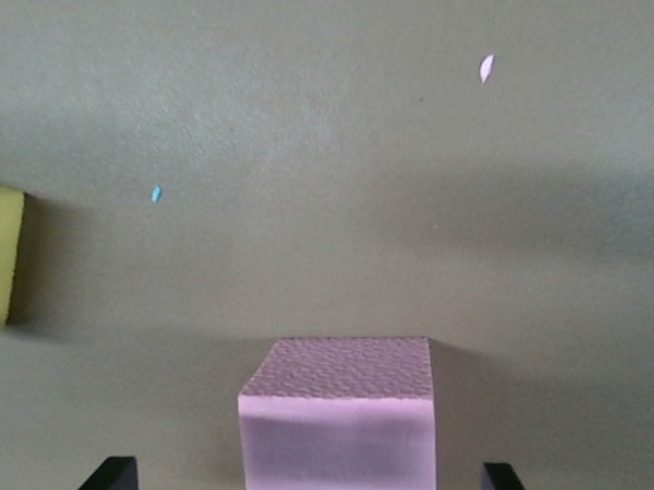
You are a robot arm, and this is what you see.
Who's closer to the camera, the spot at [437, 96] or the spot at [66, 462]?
spot at [437, 96]
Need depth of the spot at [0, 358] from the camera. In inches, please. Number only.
9.9
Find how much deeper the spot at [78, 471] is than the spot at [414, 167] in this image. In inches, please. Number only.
1.5
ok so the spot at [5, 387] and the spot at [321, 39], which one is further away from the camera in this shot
spot at [5, 387]
